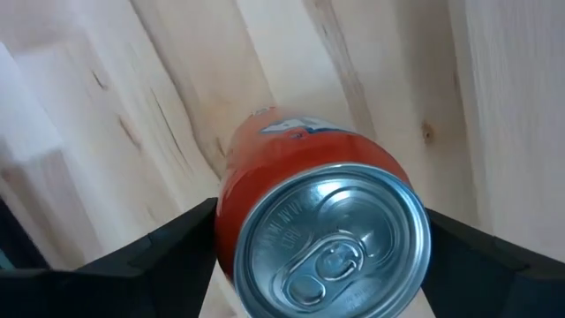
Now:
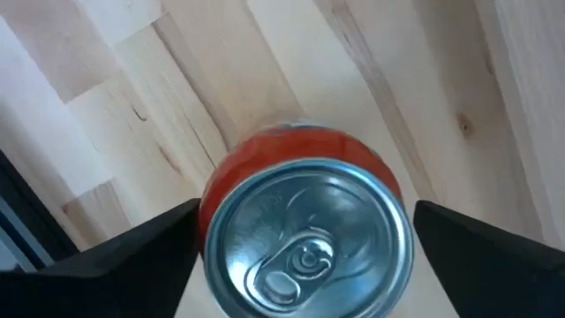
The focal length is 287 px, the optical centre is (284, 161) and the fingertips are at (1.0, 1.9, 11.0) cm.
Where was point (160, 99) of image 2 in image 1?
[126, 69]
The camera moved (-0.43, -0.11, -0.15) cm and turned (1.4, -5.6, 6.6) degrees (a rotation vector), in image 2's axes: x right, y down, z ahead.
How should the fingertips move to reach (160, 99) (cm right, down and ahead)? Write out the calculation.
In image 1: (126, 69)
Lens distortion: small
With the camera's turn undone = (126, 69) rotated by (-1.4, 5.6, -6.6) degrees = (153, 97)
Shift in x = 153 - 160 = -7 px, too small to triangulate
Depth ≈ 18.0 cm
Right of the camera = (x - centre x) · depth / focal length = (160 - 284) · 18.0 / 287 = -7.8 cm
Down from the camera = (y - centre y) · depth / focal length = (99 - 161) · 18.0 / 287 = -3.9 cm
From the fingertips = (right, down, depth) - fingertips = (-7.8, -3.9, 18.0) - (1.0, 1.9, 11.0) = (-8.8, -5.8, 7.0) cm
Between the fingers? no
